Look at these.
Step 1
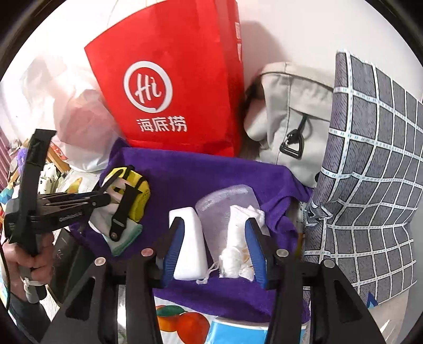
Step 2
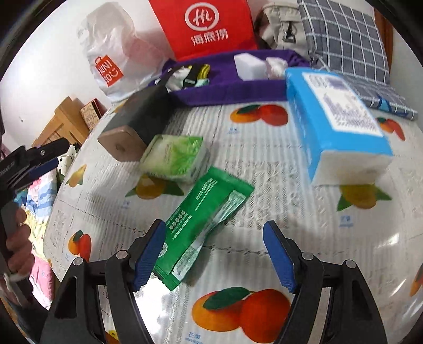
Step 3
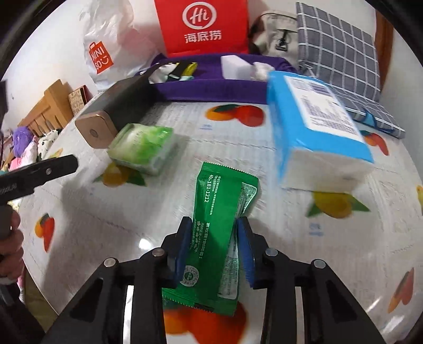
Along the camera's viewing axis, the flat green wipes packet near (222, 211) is 11.8 cm out.
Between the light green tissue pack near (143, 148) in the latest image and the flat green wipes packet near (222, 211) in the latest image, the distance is 11.1 cm.
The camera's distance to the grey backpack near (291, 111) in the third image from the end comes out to 18.3 cm.
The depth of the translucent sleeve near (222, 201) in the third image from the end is 23.2 cm.
